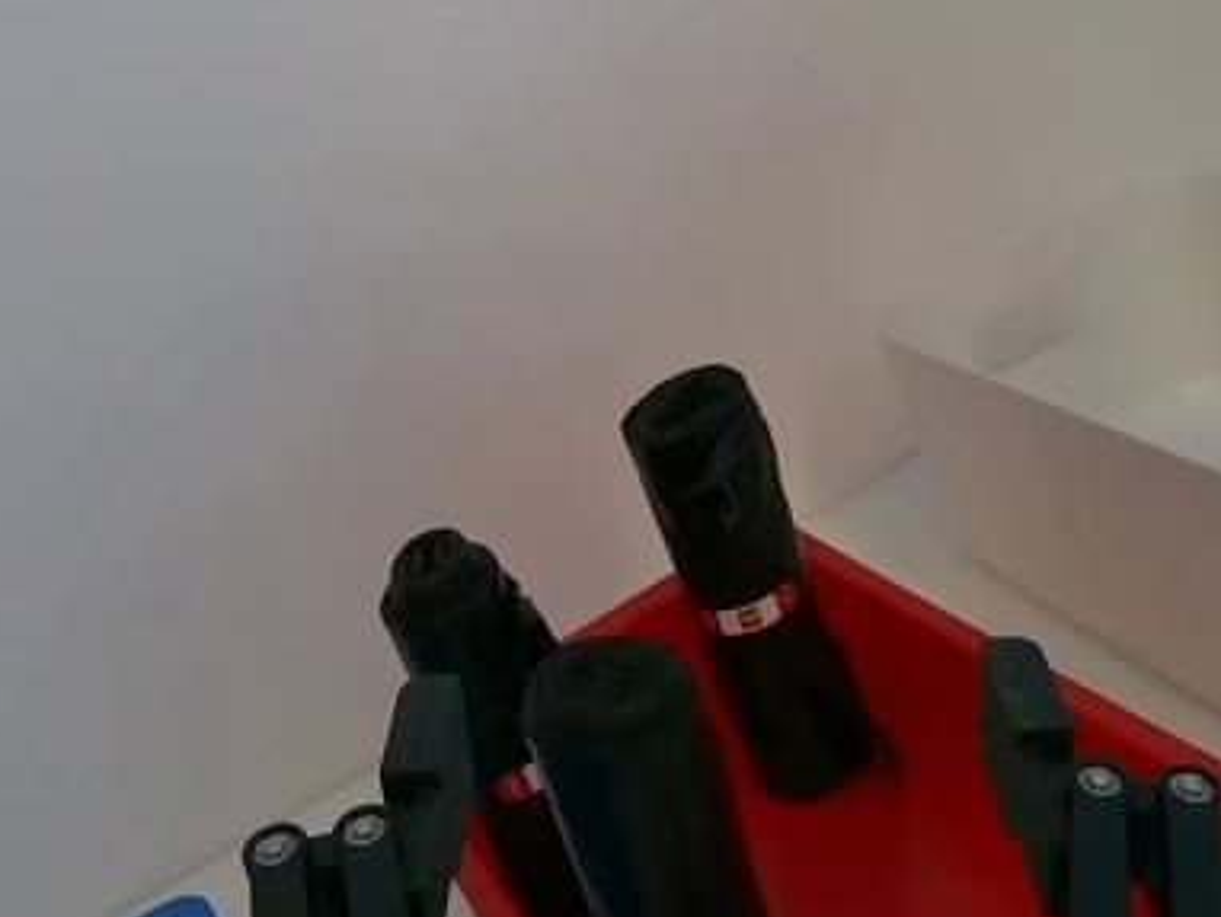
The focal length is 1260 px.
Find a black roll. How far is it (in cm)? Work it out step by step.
Position in the image: (650, 797)
Edge pixels: (560, 834), (727, 778)
Apparent span = √((727 - 560)² + (834 - 778)²) = 176 px
Real span ≈ 4.0 cm
Distance = focal length · real span / apparent span = 1260 · 4.0 / 176 = 28.6 cm
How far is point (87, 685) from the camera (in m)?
0.476
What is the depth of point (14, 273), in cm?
44.0
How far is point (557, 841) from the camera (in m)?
0.380
